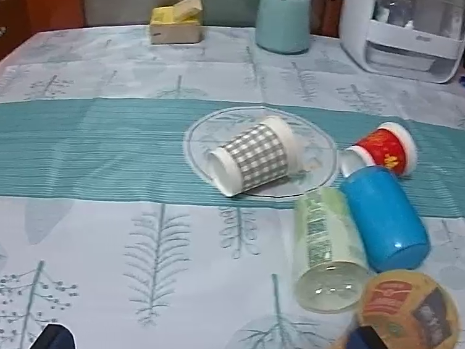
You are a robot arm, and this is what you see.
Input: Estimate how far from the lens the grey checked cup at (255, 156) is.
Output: Around 423 millimeters.
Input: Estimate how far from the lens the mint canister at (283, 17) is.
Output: Around 720 millimeters.
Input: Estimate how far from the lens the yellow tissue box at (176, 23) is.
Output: Around 763 millimeters.
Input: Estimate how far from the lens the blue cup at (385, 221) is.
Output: Around 362 millimeters.
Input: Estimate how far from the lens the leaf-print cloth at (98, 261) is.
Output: Around 384 millimeters.
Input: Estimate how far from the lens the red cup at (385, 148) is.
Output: Around 443 millimeters.
